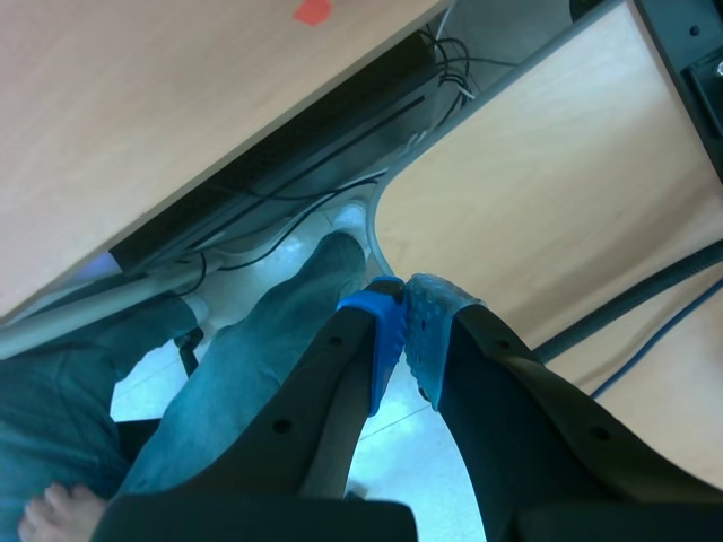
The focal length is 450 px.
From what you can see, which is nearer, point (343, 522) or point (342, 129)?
point (343, 522)

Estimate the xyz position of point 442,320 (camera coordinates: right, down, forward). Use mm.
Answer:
(18, 10, 107)

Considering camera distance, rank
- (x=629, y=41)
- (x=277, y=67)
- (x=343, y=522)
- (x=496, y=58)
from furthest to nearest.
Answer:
(x=496, y=58) → (x=277, y=67) → (x=629, y=41) → (x=343, y=522)

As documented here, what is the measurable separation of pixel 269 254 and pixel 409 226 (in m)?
0.851

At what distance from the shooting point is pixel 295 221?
1.120m

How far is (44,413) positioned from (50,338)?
0.754ft

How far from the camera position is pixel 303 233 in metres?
1.132

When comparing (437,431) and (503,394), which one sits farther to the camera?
(437,431)

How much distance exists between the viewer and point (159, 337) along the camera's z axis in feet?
3.322

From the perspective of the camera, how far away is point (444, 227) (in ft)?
1.135

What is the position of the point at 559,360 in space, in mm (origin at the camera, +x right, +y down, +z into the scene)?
(159, 66, 361)

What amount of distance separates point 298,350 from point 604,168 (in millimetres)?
500

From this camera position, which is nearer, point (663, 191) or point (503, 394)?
point (503, 394)

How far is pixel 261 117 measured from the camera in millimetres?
360

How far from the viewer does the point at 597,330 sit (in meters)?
0.326

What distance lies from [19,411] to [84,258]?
50.2 centimetres

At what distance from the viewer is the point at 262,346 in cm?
67.1

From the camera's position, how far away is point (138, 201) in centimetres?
39.1

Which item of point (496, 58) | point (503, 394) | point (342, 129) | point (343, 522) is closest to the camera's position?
point (343, 522)

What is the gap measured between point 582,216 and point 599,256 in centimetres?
3.4

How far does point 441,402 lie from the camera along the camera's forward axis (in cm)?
11.1

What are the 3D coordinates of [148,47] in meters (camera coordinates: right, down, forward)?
(-0.177, -0.190, 0.359)

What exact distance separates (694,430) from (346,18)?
43.2 centimetres
